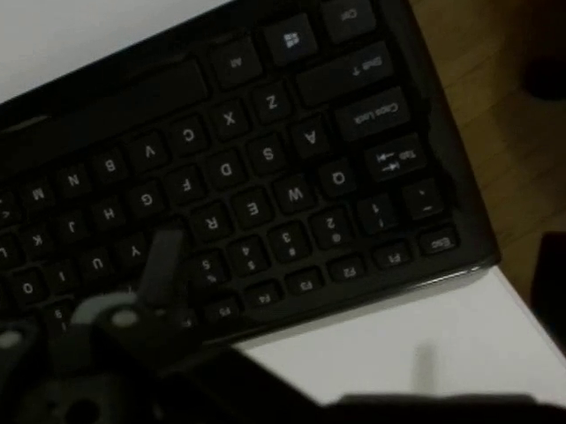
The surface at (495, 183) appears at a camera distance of 1039 millimetres.
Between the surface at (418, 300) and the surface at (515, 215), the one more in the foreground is the surface at (418, 300).
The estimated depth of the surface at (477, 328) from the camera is 299 millimetres.
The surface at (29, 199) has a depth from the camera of 283 millimetres.
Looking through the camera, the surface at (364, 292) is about 274 millimetres away.
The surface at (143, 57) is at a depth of 266 millimetres.
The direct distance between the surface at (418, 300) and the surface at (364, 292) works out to 36 millimetres.
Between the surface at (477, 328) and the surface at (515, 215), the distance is 807 millimetres.
